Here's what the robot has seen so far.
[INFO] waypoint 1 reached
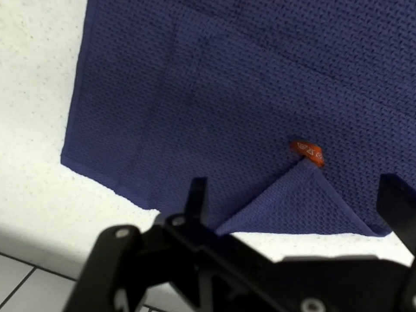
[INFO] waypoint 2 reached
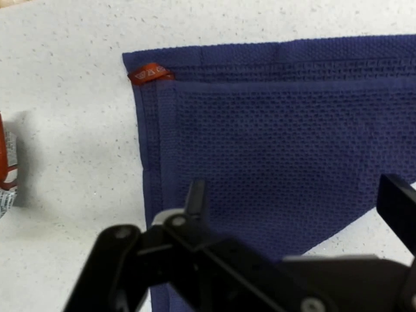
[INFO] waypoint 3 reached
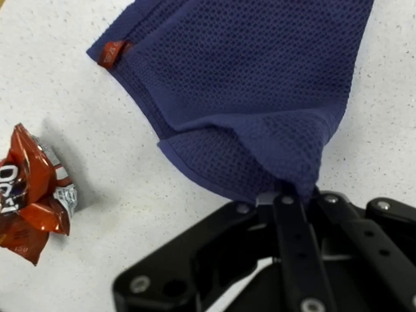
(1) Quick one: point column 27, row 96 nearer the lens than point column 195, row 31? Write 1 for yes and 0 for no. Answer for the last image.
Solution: 0
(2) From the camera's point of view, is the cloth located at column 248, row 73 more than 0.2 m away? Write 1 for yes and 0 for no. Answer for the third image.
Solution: 1
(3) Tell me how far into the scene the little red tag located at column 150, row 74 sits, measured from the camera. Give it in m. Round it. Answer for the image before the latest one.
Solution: Its depth is about 0.26 m.
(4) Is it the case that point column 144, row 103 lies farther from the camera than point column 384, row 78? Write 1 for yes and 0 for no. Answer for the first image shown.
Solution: 1
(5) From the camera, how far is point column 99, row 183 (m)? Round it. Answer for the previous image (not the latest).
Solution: Approximately 0.33 m.
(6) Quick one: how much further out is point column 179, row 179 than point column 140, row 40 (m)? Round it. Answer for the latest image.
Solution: By about 0.07 m.
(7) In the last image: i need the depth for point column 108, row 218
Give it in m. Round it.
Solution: That's 0.41 m.
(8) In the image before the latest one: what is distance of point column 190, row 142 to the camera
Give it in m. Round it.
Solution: Somewhere near 0.29 m.
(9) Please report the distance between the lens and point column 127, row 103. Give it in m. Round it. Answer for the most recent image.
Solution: 0.33 m.
